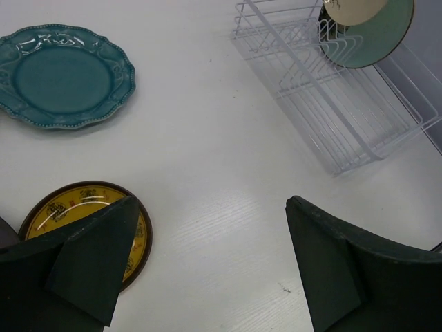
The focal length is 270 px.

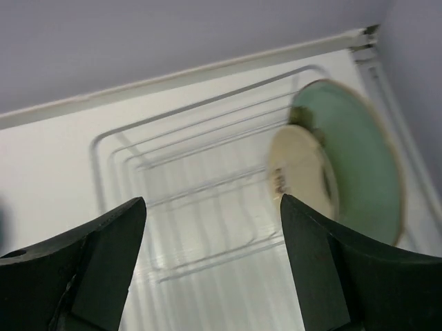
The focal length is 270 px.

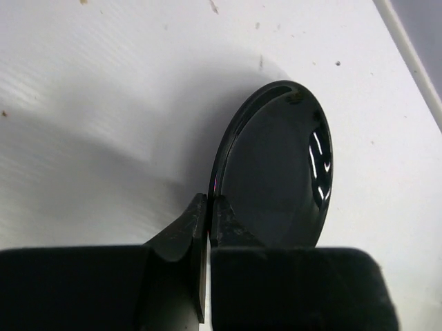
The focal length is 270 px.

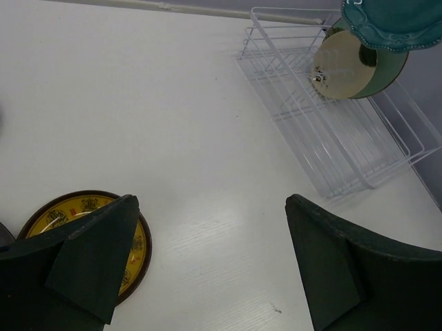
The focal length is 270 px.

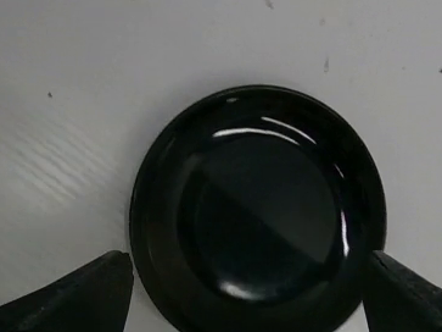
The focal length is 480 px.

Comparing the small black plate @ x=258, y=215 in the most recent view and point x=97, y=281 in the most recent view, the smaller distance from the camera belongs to point x=97, y=281 in the most recent view.
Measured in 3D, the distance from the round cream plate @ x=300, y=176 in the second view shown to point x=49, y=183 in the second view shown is 16 in.
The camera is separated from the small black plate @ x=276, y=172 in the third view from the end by 8 in.
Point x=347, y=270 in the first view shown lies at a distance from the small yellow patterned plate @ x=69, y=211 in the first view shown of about 14 in.
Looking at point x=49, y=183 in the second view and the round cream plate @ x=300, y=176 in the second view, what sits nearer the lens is the round cream plate @ x=300, y=176 in the second view.
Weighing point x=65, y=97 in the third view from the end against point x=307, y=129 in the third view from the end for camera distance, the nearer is point x=65, y=97 in the third view from the end.
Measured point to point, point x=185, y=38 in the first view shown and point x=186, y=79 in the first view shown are 4 in apart.
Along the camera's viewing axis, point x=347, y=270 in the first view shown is 3 in out.
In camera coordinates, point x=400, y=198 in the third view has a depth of 13 in.
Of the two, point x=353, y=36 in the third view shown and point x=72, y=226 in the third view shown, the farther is point x=353, y=36 in the third view shown.
